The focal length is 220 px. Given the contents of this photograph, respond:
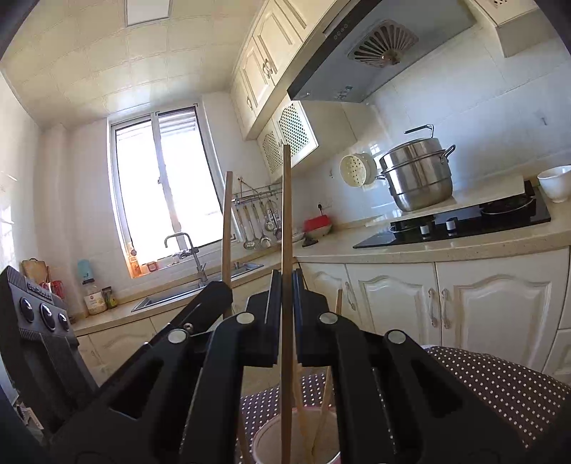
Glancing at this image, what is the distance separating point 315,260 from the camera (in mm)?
1040

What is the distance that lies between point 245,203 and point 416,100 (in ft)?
4.604

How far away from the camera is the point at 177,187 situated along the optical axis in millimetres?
1629

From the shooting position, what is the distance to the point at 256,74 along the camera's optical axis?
1.282 meters

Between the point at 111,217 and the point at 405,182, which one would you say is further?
the point at 111,217

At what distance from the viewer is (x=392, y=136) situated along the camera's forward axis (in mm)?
1066

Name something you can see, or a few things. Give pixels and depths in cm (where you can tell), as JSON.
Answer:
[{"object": "dark brown white-dotted cloth", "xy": [500, 385]}, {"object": "black stove", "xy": [464, 221], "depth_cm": 54.9}]

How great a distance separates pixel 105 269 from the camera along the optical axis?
46.58 inches

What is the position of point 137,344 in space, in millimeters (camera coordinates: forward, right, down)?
(776, -744, 620)

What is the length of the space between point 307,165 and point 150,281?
143.7cm

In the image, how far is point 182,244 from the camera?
1.523m

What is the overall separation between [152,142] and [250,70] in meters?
1.028

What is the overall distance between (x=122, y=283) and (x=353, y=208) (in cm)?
180.0

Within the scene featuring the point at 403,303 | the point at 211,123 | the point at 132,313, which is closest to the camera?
the point at 403,303

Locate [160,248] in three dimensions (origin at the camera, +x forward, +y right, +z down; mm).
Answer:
(1484, -978, 219)

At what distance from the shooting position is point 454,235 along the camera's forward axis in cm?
48.7

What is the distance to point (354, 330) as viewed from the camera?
0.227ft

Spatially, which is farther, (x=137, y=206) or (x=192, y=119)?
(x=192, y=119)
